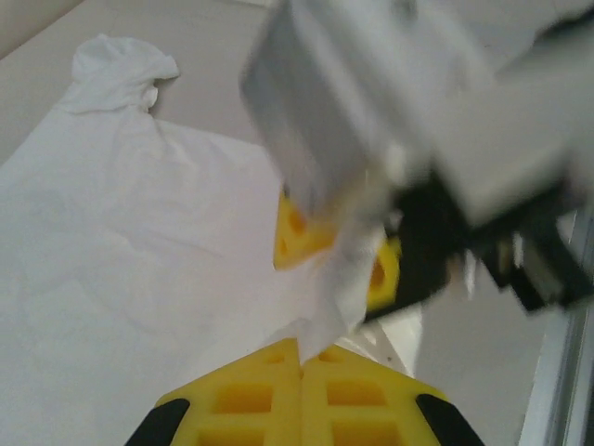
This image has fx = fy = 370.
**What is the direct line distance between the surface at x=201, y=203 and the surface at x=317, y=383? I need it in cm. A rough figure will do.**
26 centimeters

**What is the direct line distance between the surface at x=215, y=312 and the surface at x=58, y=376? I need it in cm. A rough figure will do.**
12 centimeters

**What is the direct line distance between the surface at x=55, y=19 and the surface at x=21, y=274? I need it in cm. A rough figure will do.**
45 centimeters

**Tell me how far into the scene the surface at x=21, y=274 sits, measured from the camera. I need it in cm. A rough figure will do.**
30 centimeters

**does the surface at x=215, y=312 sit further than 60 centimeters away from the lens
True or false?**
false

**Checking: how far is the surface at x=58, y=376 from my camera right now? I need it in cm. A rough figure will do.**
25 centimeters

